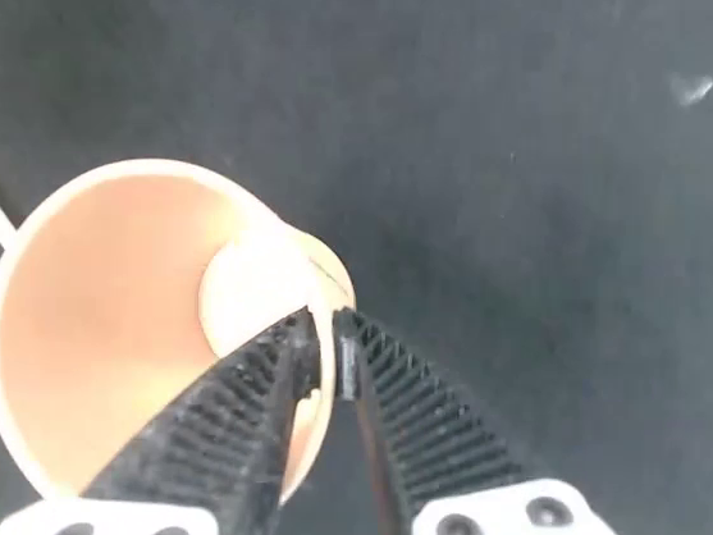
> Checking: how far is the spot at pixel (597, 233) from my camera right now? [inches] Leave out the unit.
10.6
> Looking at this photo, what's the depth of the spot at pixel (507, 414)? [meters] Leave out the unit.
0.259
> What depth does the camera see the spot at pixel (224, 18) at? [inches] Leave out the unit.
9.0
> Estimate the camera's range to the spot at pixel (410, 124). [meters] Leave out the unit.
0.247
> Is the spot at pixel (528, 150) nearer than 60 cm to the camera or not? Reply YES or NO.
YES
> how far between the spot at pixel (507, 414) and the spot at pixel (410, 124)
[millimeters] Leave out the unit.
134
